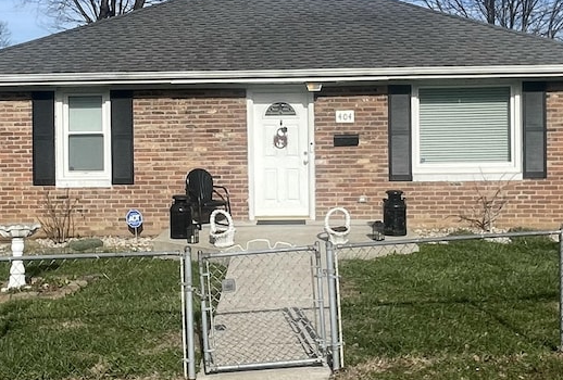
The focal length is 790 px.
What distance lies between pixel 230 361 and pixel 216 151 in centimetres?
720

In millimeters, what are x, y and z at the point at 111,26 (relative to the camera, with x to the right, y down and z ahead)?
(-3226, -3103, 14848)

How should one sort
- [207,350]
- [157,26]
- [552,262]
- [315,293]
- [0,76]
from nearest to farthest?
[207,350] < [315,293] < [552,262] < [0,76] < [157,26]

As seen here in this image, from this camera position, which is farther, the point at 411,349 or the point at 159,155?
the point at 159,155

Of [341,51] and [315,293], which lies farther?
[341,51]

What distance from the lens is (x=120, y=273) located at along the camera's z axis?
9.58 metres

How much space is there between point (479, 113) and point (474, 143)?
1.64 feet

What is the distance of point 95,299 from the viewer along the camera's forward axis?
8118 millimetres

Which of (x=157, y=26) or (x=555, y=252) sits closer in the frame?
(x=555, y=252)

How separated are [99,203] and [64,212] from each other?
0.59 meters

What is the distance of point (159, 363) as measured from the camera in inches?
234

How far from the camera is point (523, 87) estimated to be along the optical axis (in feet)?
41.7

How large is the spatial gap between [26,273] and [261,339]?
4455 millimetres

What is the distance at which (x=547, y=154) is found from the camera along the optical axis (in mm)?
12804

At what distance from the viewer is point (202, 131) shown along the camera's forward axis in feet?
42.1

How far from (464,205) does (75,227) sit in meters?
6.34

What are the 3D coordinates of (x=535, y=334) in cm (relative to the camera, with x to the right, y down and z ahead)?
(207, 118, 655)

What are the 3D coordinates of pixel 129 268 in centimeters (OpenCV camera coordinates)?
(-189, 98, 985)

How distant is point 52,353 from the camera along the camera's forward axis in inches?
243

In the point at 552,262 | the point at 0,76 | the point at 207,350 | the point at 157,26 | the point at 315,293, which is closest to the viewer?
the point at 207,350

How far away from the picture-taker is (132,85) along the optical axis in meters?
12.6

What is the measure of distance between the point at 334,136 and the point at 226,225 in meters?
2.35

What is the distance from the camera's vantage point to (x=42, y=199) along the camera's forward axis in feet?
42.2
